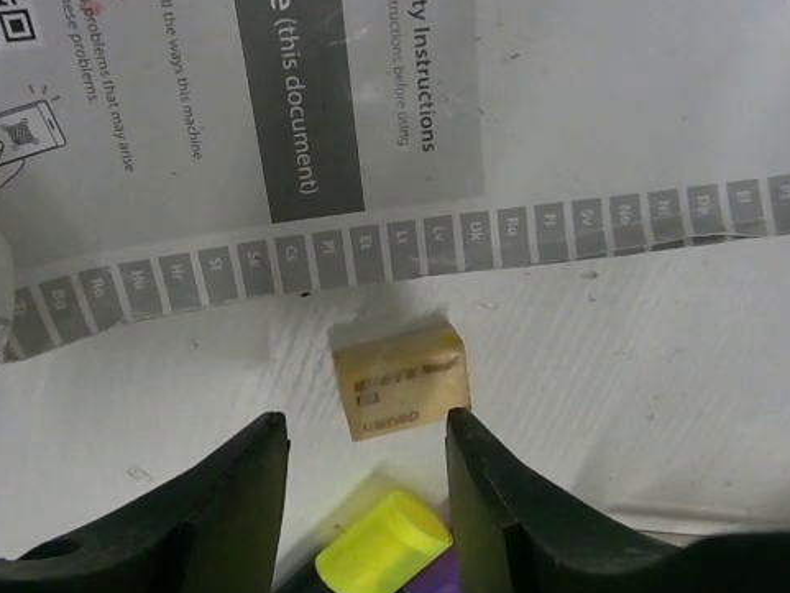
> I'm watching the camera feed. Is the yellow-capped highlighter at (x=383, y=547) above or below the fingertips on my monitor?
Below.
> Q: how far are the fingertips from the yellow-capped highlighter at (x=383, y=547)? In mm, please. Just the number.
53
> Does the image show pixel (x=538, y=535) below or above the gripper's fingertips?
Below.
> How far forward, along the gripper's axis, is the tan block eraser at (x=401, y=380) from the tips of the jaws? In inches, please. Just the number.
0.6
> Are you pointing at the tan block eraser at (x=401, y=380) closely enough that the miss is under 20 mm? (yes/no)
Yes.
